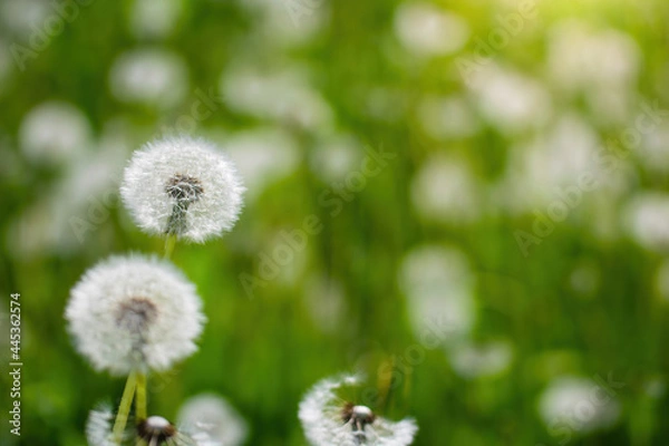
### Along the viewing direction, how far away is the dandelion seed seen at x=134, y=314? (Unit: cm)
roughly 44.6 cm

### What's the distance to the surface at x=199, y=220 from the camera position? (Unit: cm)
roughly 47.7 cm

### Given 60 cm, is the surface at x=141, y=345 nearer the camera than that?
yes

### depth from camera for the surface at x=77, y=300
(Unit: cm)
roughly 44.3 cm

